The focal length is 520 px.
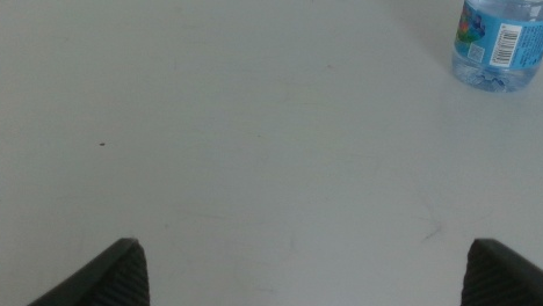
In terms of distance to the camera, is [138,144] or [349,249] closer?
[349,249]

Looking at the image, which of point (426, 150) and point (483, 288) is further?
point (426, 150)

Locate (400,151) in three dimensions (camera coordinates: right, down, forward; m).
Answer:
(0.086, -0.001, 0.348)

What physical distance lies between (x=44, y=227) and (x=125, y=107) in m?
0.116

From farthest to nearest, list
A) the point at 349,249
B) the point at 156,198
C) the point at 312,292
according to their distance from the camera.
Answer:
the point at 156,198
the point at 349,249
the point at 312,292

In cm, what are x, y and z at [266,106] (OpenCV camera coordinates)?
(-0.4, -3.5, 38.4)

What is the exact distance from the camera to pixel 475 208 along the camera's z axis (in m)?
0.310

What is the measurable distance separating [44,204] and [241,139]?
126mm

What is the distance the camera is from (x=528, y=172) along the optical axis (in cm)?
33.6

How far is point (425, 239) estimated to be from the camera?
0.291m

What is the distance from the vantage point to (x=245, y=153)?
1.123 ft

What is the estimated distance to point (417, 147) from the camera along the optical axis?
35.1 centimetres

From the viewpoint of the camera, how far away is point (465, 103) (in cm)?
39.2

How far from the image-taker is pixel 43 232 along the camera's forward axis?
0.950 feet

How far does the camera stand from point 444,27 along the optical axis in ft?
1.598

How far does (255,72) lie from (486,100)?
17.9cm

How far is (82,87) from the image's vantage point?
0.396 meters

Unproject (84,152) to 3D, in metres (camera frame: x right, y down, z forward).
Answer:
(-0.120, 0.000, 0.340)

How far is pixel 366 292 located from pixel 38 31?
0.363 meters

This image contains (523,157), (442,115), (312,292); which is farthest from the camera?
(442,115)

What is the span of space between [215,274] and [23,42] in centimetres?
29.5

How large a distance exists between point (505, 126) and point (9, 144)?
1.107 ft

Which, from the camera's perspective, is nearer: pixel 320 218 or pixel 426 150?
pixel 320 218
